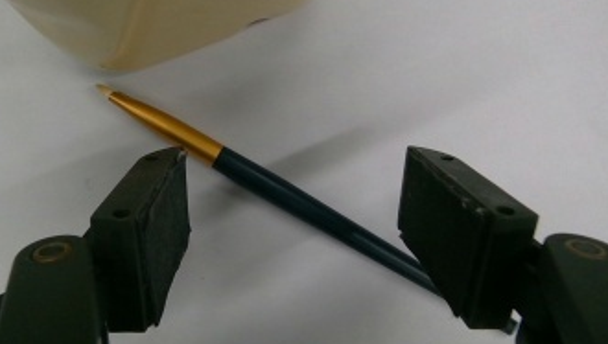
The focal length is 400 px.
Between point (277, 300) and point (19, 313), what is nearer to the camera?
point (19, 313)

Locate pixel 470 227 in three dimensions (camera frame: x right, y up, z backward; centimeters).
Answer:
(3.1, -1.0, -7.8)

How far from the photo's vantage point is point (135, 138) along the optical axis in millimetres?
115

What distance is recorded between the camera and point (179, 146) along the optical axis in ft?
0.385

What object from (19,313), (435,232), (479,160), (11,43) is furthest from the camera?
(479,160)

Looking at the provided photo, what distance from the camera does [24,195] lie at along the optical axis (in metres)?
0.108

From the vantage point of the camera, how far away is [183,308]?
0.374 ft

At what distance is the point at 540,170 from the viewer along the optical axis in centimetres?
14.0

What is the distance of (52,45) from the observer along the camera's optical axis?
0.370 feet

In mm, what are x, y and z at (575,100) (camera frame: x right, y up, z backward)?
(93, 25, -145)

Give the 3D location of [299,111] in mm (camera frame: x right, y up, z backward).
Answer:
(-2, 19, -126)

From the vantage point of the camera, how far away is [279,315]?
0.119 meters

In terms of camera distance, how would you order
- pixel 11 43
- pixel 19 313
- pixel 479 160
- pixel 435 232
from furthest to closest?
pixel 479 160
pixel 11 43
pixel 435 232
pixel 19 313

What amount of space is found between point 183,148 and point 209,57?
0.096ft

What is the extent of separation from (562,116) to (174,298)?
141 millimetres

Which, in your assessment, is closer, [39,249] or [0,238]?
[39,249]

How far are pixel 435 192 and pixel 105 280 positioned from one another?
7.0cm

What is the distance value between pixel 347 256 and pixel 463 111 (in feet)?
0.202

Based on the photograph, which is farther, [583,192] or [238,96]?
[583,192]

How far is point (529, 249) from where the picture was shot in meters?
0.076

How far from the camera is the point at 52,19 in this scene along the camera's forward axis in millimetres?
86

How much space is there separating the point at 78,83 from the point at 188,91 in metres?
0.032

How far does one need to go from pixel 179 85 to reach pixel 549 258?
10.2cm
